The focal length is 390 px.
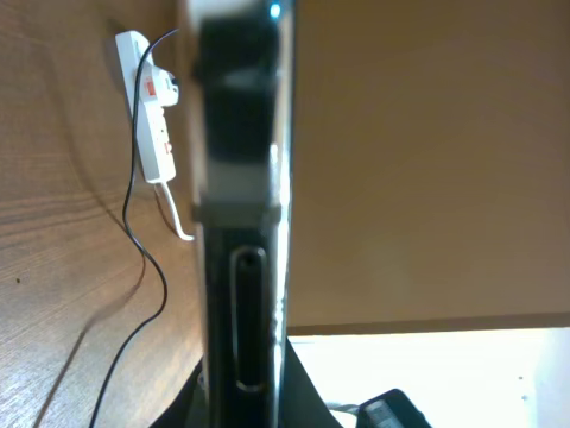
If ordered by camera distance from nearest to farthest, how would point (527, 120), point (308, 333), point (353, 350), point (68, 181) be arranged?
point (68, 181)
point (527, 120)
point (308, 333)
point (353, 350)

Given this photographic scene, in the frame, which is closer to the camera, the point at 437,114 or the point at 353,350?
the point at 437,114

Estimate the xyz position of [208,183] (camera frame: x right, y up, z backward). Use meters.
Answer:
(-0.010, 0.004, -0.049)

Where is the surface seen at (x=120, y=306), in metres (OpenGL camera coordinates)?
(-0.188, -0.105, -0.427)

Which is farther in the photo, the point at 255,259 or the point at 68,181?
the point at 68,181

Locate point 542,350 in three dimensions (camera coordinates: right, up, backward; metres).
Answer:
(1.492, -0.793, -2.330)

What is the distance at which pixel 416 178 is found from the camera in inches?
33.46

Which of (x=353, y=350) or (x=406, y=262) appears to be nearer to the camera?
(x=406, y=262)

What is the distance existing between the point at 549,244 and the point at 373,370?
6.216 feet

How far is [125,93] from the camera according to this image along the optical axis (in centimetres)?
50.8

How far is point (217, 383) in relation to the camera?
58 mm

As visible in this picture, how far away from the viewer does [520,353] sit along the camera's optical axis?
2.35 m

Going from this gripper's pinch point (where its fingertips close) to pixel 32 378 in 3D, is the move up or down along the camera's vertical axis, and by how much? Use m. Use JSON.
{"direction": "down", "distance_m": 0.099}

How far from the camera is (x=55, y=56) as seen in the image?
38.0 cm

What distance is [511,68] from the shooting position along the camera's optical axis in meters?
0.79

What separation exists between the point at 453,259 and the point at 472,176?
18.2cm

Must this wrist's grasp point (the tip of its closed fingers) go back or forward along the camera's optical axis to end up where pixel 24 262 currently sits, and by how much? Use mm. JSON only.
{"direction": "forward", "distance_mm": 209}

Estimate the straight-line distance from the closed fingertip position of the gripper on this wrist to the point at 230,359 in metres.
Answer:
0.04

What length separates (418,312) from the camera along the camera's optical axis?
2.930 ft

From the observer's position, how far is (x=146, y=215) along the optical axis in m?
0.52

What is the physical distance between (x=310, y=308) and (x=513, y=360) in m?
2.03

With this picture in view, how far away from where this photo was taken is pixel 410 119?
831mm

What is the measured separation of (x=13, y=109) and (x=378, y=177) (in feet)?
2.29

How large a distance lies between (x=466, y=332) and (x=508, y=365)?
1.87 meters

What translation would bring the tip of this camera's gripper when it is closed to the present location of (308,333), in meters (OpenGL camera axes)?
(0.062, -0.255, -0.845)

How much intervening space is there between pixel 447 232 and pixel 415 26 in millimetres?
433

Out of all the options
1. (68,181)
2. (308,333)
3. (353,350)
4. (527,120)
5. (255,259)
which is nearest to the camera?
(255,259)
